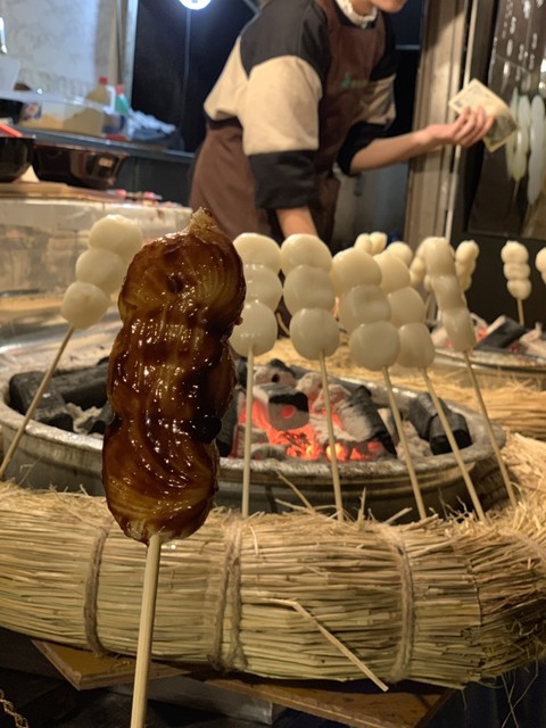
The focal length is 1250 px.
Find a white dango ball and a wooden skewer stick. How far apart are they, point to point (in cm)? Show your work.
White dango ball: at (255, 330), depth ≈ 98.1 cm
Wooden skewer stick: at (248, 435), depth ≈ 93.0 cm
Offset in the image plane ≈ 7.9 cm
Depth offset = 98.1 − 93.0 = 5.1 cm
Distance = √(offset in the image plane² + depth offset²) = √(7.9² + 5.1²) = 9.4 cm
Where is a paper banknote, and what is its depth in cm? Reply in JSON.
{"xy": [490, 107], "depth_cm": 201.1}
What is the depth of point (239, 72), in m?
1.67
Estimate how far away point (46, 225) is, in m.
1.29
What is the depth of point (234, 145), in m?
1.75
